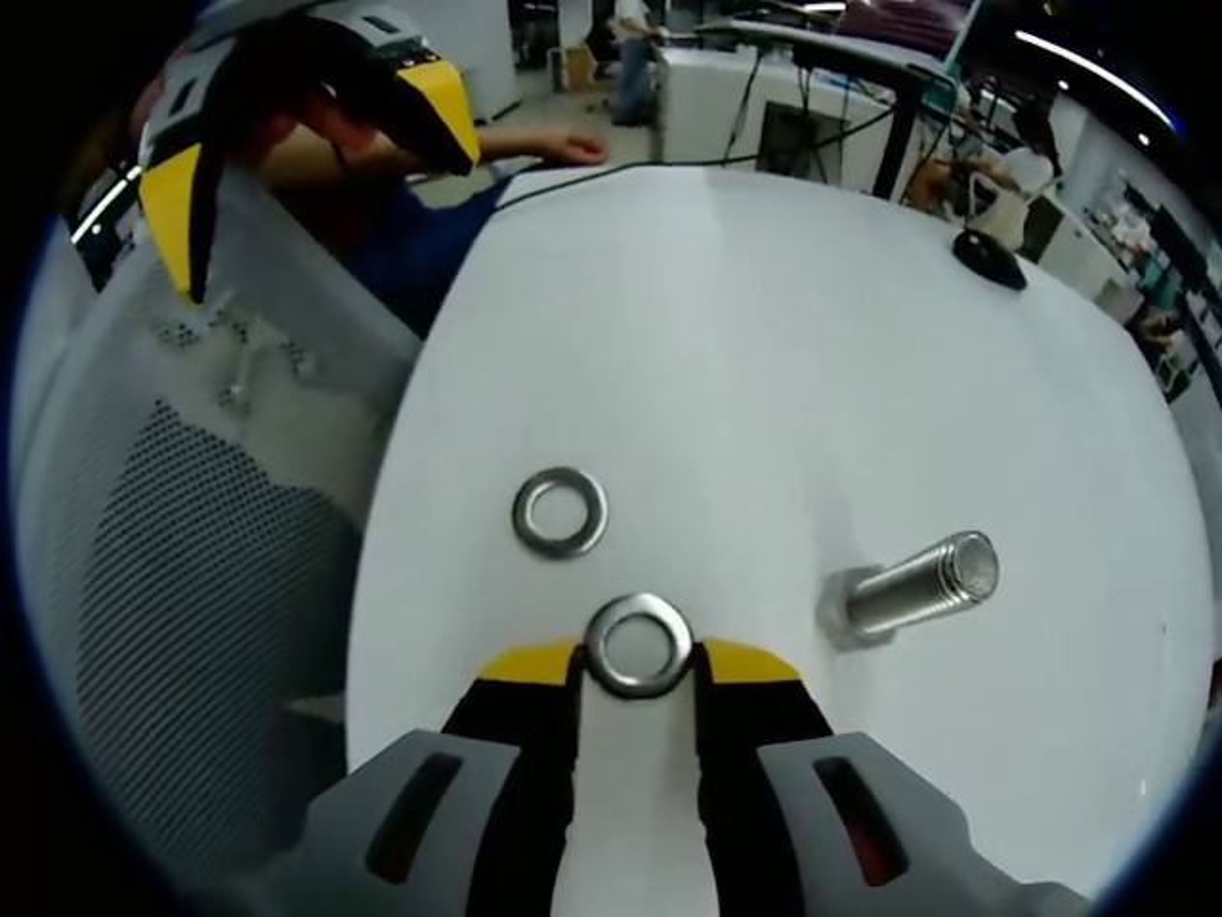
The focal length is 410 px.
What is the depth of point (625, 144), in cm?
232.1
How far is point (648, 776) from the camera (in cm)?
10.2
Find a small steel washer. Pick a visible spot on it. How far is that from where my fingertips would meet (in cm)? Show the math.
Where the fingertips would meet: at (637, 650), depth ≈ 12.5 cm
Small steel washer: at (558, 549), depth ≈ 14.0 cm
Forward = object depth - fingertip depth = 14.0 - 12.5 = 1.5 cm
Right of the fingertips ≈ -2.8 cm
Down from the fingertips ≈ -3.2 cm
Distance = sqrt(forward^2 + right^2 + down^2) = sqrt(1.5^2 + (-2.8)^2 + (-3.2)^2) = 4.5 cm
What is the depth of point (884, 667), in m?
0.113
